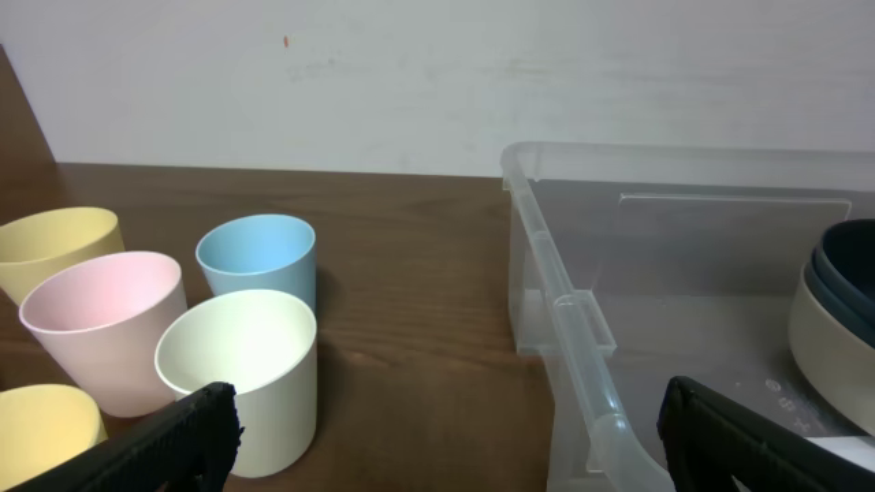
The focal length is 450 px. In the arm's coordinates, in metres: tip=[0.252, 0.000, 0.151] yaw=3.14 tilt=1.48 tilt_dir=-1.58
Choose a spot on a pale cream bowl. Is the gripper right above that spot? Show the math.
Pale cream bowl: at (826, 369)
Going straight down, the gripper lands: below the image
Gap right in the image ≈ 0.251 m
Gap up in the image ≈ 0.132 m
Image right, in the arm's axes = (cos(yaw), sin(yaw)) = (cos(3.14), sin(3.14)) = (-1.000, 0.002)
Image up, in the arm's axes = (-sin(yaw), cos(yaw)) = (-0.002, -1.000)
Move = gap right × image right + gap up × image up = 0.251 × (-1.000, 0.002) + 0.132 × (-0.002, -1.000) = (-0.251, -0.131) m
New position = tip + move = (0.252, 0.000) + (-0.251, -0.131) = (0.001, -0.131) m
Length of the move = √((-0.251)² + (-0.131)²) = 0.283 m
Lined up (within 0.02 m)? 0.283 ≥ 0.02, so no
